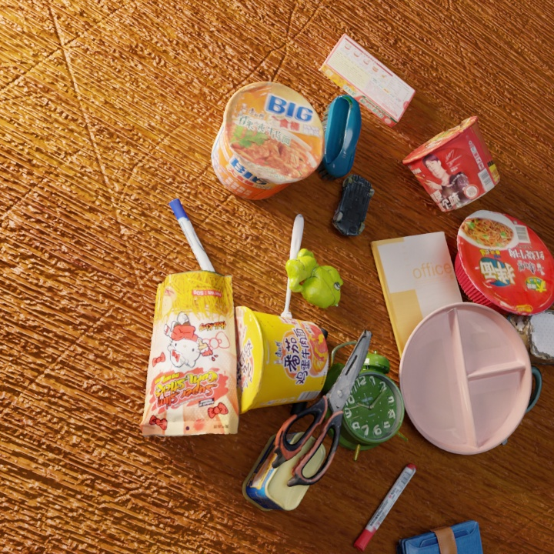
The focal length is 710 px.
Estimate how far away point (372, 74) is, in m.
1.164
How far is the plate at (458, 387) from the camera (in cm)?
108.3
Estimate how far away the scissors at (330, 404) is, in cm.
90.2
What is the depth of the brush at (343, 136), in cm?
110.1
